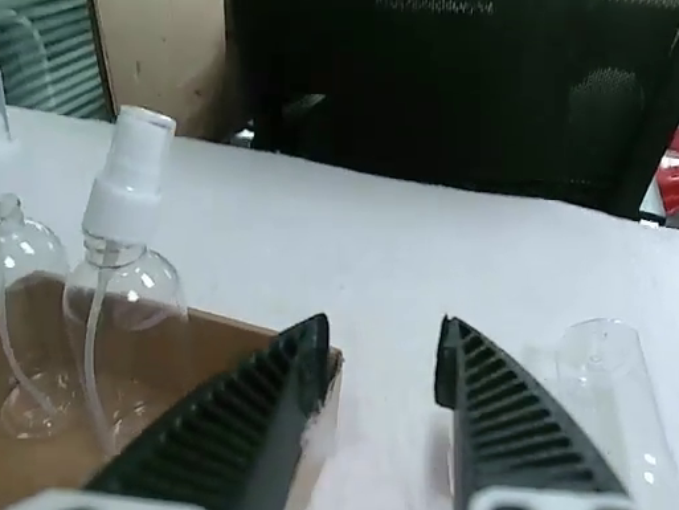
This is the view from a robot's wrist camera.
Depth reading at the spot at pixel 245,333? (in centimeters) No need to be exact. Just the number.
26
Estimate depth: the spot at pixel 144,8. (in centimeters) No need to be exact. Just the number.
109
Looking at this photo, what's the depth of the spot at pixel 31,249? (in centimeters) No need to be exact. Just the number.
24
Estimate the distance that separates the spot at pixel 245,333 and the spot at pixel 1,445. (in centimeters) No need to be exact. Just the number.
12
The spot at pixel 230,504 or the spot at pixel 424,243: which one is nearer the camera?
spot at pixel 230,504
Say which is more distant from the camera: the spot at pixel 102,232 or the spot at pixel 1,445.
spot at pixel 1,445
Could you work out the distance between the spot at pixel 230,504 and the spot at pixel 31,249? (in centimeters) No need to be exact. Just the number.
19
